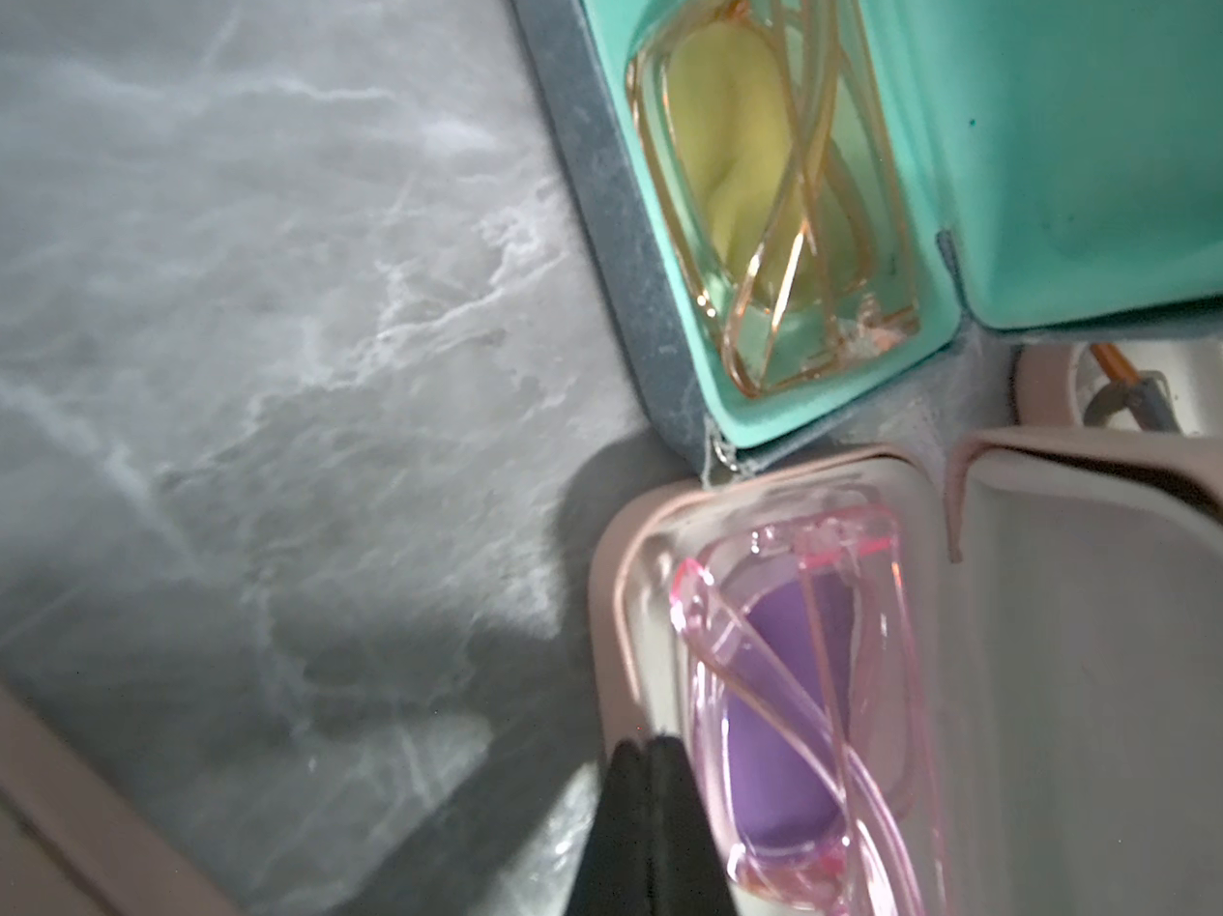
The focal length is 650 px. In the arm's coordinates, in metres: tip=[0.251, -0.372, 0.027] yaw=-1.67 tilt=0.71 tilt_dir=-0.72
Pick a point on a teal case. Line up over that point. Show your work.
Teal case: at (1196, 26)
Spot straight below the gripper: (632, 729)
Offset right in the picture ≈ 0.045 m
Offset up in the picture ≈ 0.090 m
Picture right, in the arm's axes = (cos(yaw), sin(yaw)) = (cos(-1.67), sin(-1.67)) = (-0.099, -0.995)
Picture up, in the arm's axes = (-sin(yaw), cos(yaw)) = (0.995, -0.099)
Move = offset right × picture right + offset up × picture up = 0.045 × (-0.099, -0.995) + 0.090 × (0.995, -0.099) = (0.085, -0.054) m
Target = tip + move = (0.251, -0.372) + (0.085, -0.054) = (0.336, -0.426) m
Distance to move = √(0.085² + (-0.054)²) = 0.101 m
Lined up before moving (within 0.02 m)? 0.101 ≥ 0.02, so no
